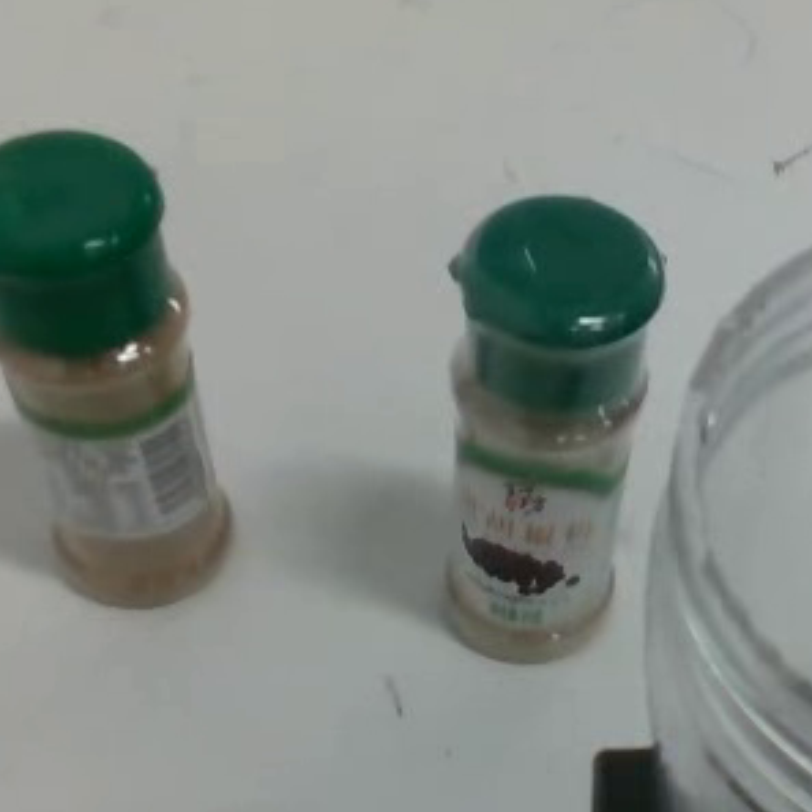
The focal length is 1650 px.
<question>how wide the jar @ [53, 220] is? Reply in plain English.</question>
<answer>Approximately 3.3 cm.</answer>
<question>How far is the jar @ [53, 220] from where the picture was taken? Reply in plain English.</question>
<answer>That's 29.0 cm.</answer>
